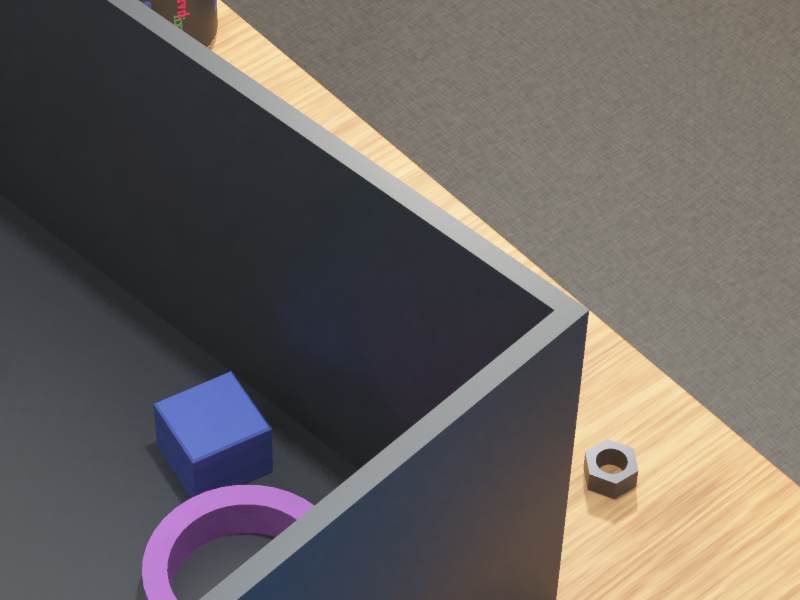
What's the length of the vector from point <759, 197> to the block at <213, 435>? [m]
1.6 m
Checking: how far is the block at <213, 435> from my camera right now? [m]
1.2 m
How far back from the lens is the nut at <615, 458>? [m]
1.3 m
Distance of point <383, 315> from camera < 0.7 m?
nope
Tell which is farther away: point <759, 197> or point <116, 509>.
point <759, 197>
